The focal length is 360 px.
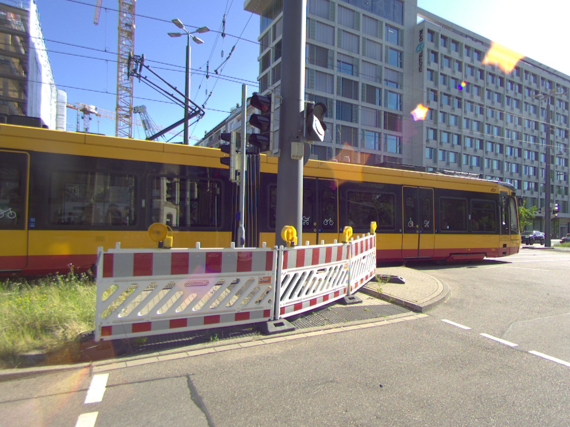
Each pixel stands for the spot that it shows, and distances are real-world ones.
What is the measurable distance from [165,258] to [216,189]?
5398 mm

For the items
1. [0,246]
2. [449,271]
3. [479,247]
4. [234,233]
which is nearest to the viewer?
[0,246]

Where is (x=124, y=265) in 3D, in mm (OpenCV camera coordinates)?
(-1750, 546, 3917)

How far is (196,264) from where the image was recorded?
14.0 ft

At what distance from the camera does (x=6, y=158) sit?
737cm

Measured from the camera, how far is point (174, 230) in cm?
878

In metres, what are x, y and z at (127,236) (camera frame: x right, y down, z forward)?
(-3.65, 0.51, 8.30)

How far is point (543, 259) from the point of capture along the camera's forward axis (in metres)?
14.6

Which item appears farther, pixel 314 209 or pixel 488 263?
pixel 488 263

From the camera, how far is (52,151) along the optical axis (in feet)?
25.5

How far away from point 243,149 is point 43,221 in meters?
4.87

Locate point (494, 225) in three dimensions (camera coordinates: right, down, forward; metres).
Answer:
(8.47, 0.46, 14.24)

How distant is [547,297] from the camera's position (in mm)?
7035

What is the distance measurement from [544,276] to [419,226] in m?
3.84

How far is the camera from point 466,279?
8822 millimetres

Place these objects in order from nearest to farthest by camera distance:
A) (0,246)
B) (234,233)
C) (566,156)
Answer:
(0,246), (234,233), (566,156)

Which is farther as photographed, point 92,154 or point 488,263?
point 488,263

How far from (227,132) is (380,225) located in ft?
19.8

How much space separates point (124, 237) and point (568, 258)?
683 inches

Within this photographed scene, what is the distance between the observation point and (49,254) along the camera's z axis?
25.1ft

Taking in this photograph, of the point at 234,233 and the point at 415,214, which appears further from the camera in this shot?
the point at 415,214

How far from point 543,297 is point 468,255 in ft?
22.4

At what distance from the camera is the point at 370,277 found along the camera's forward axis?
8018 millimetres
